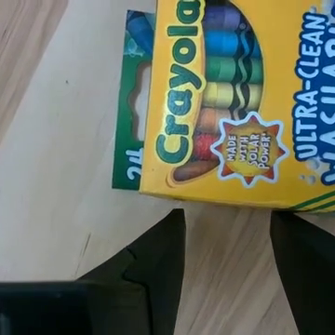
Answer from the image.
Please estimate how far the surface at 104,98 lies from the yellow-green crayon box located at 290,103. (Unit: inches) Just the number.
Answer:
3
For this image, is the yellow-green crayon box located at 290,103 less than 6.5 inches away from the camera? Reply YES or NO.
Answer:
YES
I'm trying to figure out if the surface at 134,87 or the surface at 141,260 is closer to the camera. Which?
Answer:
surface at 141,260
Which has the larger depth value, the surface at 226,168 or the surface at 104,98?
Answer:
surface at 104,98
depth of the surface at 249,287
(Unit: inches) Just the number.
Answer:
5
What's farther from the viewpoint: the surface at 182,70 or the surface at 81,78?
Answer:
surface at 81,78
